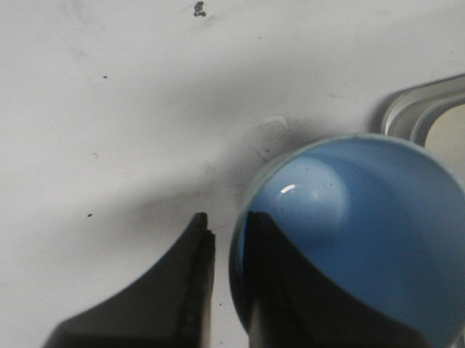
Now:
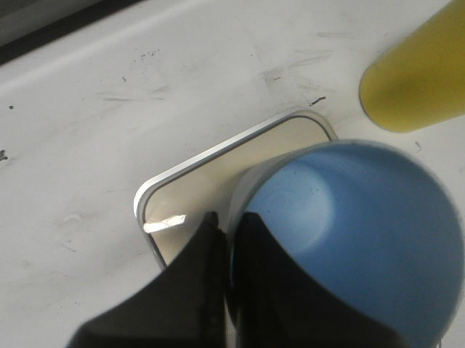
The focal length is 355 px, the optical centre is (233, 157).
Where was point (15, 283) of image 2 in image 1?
[192, 188]
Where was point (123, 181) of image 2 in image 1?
[355, 87]
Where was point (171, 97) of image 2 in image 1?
out of view
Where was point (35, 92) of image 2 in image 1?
out of view
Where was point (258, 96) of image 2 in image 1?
out of view
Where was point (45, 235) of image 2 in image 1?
[240, 137]
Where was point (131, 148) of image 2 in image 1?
[377, 43]
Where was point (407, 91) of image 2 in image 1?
out of view
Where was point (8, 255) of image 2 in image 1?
[188, 151]
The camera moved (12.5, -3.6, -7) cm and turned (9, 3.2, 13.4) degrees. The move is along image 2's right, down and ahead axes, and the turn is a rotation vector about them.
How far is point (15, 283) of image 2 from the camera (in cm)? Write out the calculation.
Same point in image 1: (192, 188)
Lens distortion: small
With the camera's turn undone = (192, 188) rotated by (-9, -3.2, -13.4) degrees = (186, 257)
Parallax in x = 186 - 15 = 171 px
Pixels from centre = 186 - 233 = -47 px
Depth = (focal length * move right - pixels from centre * move ahead) / parallax = (355 * 12.5 - (-47) * (-7)) / 171 = (4437.5 - 329) / 171 = 4108.5 / 171 = 24.0 cm
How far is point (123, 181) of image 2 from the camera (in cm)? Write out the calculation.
Same point in image 1: (355, 87)
Lens distortion: small
With the camera's turn undone = (355, 87) rotated by (-9, -3.2, -13.4) degrees = (318, 121)
Parallax in x = 318 - 123 = 195 px
Pixels from centre = 318 - 233 = 85 px
Depth = (focal length * move right - pixels from centre * move ahead) / parallax = (355 * 12.5 - 85 * (-7)) / 195 = (4437.5 - (-595)) / 195 = 5032.5 / 195 = 25.8 cm
